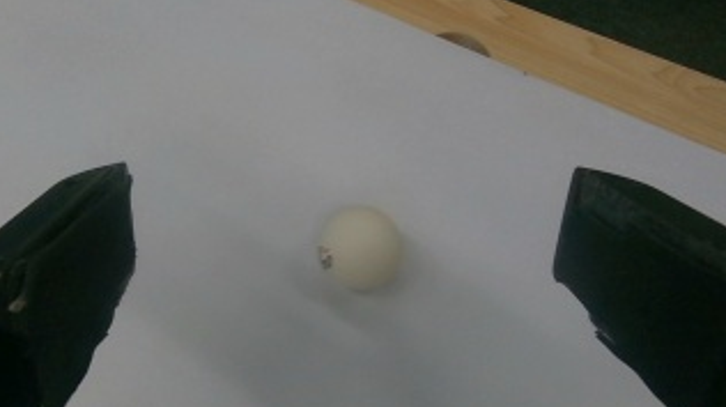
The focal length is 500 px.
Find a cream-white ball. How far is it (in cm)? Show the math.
Position in the image: (359, 247)
Opposite edges: (318, 249), (400, 249)
Apparent span = 400 - 318 = 82 px
Actual span ~ 3.9 cm
Depth = focal length * actual span / apparent span = 500 * 3.9 / 82 = 23.8 cm
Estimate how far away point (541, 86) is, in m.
0.338
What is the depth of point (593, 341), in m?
0.243
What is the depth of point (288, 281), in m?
0.255
